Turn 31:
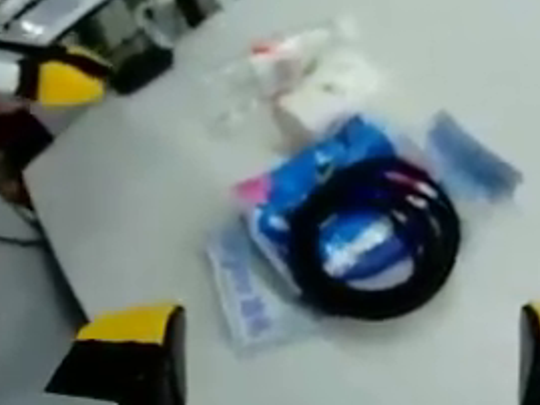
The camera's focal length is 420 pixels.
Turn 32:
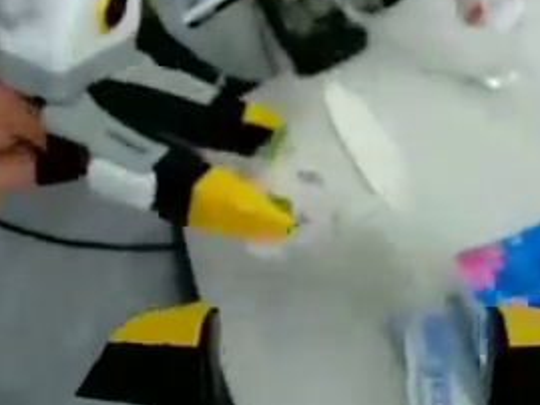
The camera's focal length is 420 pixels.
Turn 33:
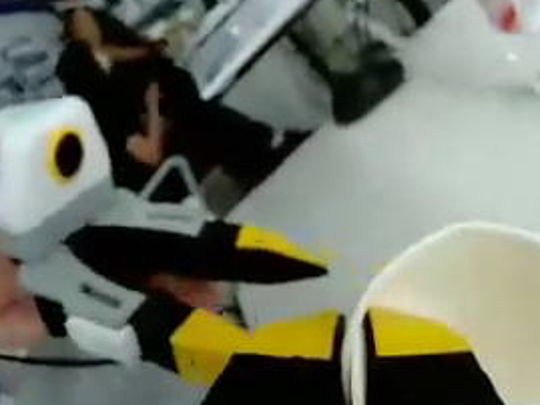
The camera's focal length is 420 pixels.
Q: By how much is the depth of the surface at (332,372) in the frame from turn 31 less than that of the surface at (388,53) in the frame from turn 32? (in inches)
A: 8.2 inches
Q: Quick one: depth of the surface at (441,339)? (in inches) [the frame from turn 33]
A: 3.4 inches
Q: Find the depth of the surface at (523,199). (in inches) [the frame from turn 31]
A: 9.9 inches
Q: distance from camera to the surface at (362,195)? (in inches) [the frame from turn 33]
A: 14.5 inches
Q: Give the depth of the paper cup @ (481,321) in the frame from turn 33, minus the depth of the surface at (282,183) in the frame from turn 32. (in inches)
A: -3.3 inches
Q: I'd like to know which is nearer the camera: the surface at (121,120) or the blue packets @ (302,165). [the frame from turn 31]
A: The blue packets @ (302,165)
